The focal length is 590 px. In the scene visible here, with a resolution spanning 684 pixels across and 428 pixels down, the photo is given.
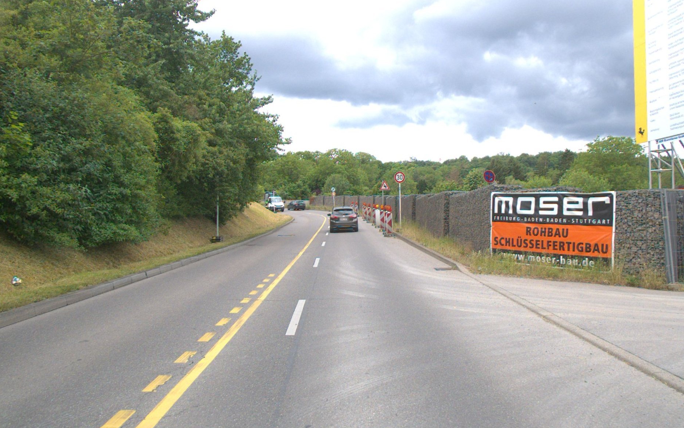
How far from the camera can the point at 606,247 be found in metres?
13.1

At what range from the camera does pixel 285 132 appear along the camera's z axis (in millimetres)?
32622

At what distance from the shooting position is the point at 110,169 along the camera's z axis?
53.2 feet

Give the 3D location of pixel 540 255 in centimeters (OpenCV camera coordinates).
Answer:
(485, 97, 1437)

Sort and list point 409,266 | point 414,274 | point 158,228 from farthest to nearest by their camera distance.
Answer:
point 158,228, point 409,266, point 414,274

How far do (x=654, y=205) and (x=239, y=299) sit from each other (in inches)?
346

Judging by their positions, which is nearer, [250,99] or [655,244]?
[655,244]

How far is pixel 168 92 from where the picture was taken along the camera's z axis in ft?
83.4

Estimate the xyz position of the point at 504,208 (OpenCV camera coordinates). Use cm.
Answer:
(423, -13, 1534)

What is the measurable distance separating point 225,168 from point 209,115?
304 centimetres

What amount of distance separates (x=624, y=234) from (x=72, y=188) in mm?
12151

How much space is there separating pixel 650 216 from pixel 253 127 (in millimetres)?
19551

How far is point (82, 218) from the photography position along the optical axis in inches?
548

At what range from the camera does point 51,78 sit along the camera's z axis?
1560 cm

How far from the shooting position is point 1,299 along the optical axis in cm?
910

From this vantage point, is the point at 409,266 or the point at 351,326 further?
the point at 409,266

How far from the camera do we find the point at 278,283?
12.7m

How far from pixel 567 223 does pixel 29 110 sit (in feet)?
41.7

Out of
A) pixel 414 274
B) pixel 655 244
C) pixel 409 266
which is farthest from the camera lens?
pixel 409 266

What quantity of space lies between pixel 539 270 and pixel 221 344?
8983 mm

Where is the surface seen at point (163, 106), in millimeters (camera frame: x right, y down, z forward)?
(-7564, -4346, 25193)

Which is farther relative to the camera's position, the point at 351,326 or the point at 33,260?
the point at 33,260

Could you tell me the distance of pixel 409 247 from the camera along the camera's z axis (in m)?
23.1
